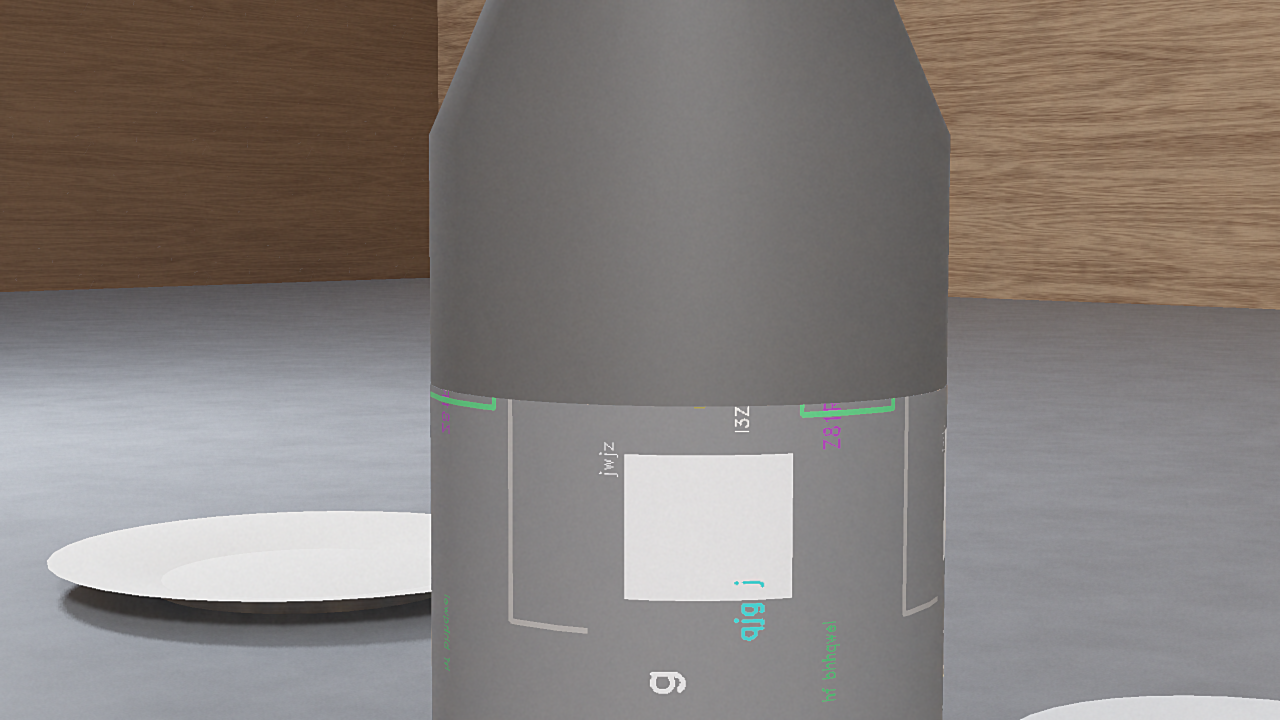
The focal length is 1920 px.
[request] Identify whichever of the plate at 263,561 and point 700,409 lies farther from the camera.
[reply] The plate at 263,561.
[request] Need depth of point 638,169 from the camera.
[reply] 246 millimeters.
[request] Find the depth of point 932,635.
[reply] 272 millimeters.
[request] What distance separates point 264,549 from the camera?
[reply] 963 millimeters.
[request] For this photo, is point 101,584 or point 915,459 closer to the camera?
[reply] Point 915,459.
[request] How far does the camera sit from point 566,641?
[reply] 254 millimeters.
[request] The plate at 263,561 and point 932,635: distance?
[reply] 701 millimeters.
